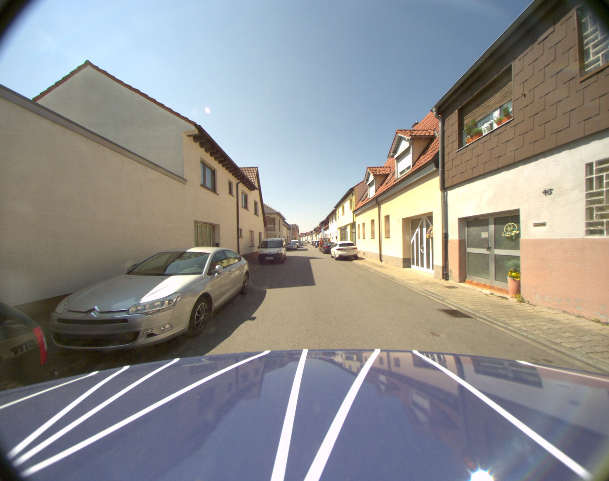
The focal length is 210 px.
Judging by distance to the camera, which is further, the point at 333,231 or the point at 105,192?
the point at 333,231

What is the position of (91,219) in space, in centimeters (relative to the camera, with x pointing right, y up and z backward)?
(-458, 50, -458)

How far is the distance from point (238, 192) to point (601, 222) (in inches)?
581

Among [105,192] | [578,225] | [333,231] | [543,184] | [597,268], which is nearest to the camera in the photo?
[597,268]

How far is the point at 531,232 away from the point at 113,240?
9370 millimetres

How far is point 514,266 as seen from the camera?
516cm

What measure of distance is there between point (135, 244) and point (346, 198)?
71.6 feet

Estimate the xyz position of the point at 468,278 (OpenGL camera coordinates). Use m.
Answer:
(5.09, -1.10, -6.71)

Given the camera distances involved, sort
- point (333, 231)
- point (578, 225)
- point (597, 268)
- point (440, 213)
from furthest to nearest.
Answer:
point (333, 231) → point (440, 213) → point (578, 225) → point (597, 268)

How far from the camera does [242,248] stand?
594 inches

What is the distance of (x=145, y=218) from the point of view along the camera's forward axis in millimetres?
6077

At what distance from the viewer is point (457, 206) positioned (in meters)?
6.72

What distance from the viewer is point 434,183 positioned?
773 cm

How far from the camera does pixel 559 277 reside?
404 centimetres

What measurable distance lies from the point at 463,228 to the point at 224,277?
712 centimetres

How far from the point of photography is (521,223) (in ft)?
15.5

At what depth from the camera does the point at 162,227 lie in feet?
22.3

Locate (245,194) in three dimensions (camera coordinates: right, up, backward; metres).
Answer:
(-4.58, 3.71, -16.36)

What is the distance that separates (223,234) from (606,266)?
12.6 metres

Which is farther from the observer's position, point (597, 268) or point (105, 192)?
point (105, 192)

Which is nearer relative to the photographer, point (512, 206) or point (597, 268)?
point (597, 268)

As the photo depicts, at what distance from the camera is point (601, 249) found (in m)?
3.46

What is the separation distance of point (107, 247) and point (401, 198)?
11046 mm
